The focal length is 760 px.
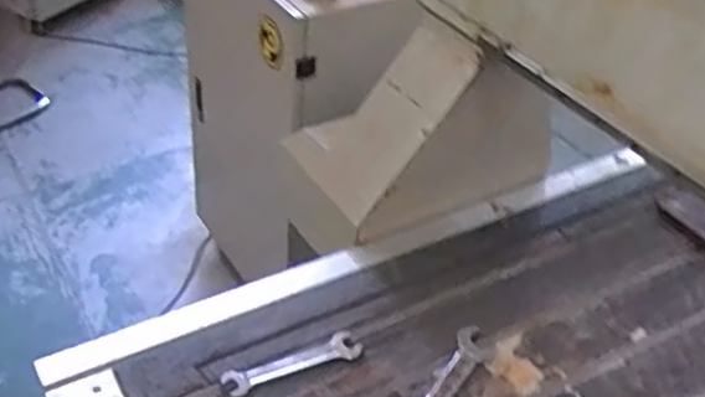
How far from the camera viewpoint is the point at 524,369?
1038 millimetres

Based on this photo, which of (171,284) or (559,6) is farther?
(171,284)

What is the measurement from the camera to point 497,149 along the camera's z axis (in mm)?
1269

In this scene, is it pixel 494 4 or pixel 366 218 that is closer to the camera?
pixel 494 4

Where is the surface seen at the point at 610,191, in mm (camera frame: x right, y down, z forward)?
(439, -10, 1346)

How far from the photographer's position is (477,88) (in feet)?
3.801

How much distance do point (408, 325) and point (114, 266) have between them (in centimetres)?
137.9

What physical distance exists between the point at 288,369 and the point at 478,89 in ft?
1.642

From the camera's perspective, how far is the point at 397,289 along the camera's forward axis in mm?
1129

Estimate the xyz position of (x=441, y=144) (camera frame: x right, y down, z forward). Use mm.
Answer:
(134, -82, 1185)

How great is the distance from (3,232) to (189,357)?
1.412m

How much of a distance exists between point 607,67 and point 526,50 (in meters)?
0.147

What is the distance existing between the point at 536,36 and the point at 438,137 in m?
0.215

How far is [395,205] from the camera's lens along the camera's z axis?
47.26 inches

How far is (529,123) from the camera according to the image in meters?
1.273

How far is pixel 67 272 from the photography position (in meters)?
2.135

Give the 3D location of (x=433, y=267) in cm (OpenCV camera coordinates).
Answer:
(12.4, 10.6, 117.7)

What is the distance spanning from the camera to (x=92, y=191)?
241.5 centimetres

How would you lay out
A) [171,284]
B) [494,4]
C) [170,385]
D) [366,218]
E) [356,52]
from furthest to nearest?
[171,284], [356,52], [366,218], [494,4], [170,385]

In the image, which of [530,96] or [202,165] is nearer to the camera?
[530,96]

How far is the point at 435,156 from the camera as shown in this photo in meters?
1.192

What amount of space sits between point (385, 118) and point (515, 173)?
26.3 cm

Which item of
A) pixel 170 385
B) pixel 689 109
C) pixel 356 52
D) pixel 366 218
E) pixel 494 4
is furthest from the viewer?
pixel 356 52
